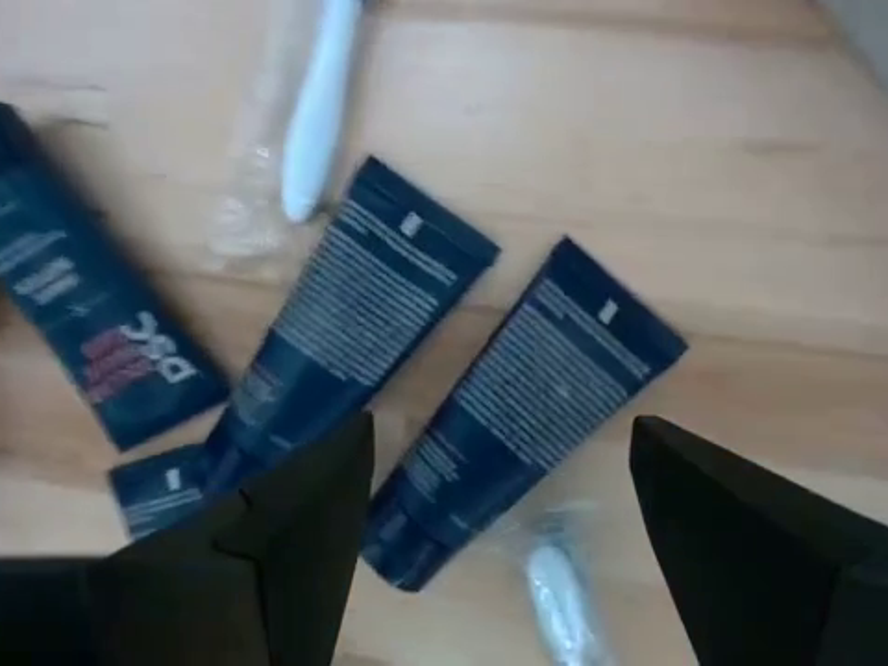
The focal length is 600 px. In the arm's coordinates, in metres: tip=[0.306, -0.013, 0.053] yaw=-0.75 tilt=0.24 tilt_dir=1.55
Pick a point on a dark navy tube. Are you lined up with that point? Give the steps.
Dark navy tube: pixel (579, 345)
Where the gripper would land: (516, 371)
Offset right in the image ≈ 0.017 m
Offset up in the image ≈ 0.007 m
Image right, in the arm's axes = (cos(yaw), sin(yaw)) = (cos(-0.75), sin(-0.75)) = (0.732, -0.682)
Image up, in the arm's axes = (-sin(yaw), cos(yaw)) = (0.682, 0.732)
Move = offset right × image right + offset up × image up = 0.017 × (0.732, -0.682) + 0.007 × (0.682, 0.732) = (0.017, -0.006) m
New position = tip + move = (0.306, -0.013) + (0.017, -0.006) = (0.323, -0.019) m
Distance to move = √(0.017² + (-0.006)²) = 0.018 m
Lined up (within 0.02 m)? 0.018 < 0.02, so yes
